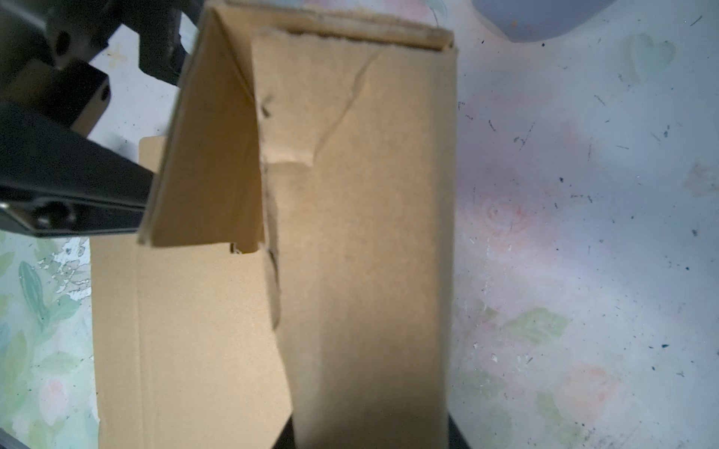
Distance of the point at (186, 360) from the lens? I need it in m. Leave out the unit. 0.246
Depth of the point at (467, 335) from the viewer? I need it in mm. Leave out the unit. 218
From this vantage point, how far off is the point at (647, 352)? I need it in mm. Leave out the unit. 206
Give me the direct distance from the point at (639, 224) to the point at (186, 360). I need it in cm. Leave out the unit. 41.7
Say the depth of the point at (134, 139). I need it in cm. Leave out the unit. 24.3
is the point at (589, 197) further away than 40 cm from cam no
